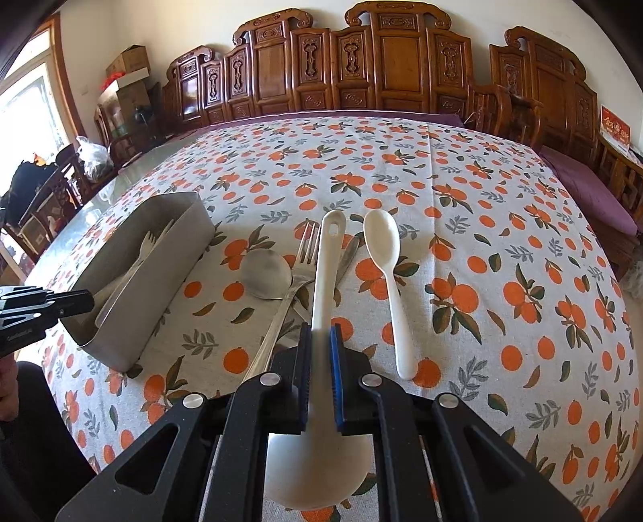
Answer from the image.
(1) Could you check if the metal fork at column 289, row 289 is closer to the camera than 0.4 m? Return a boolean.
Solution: true
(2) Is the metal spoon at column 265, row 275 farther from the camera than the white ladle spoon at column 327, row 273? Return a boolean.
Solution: true
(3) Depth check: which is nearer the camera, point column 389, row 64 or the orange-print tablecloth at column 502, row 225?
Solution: the orange-print tablecloth at column 502, row 225
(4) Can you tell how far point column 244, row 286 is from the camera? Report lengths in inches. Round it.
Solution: approx. 9 in
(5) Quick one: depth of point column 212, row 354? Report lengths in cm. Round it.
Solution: approx. 17 cm
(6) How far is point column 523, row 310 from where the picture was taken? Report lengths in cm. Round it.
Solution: approx. 16 cm
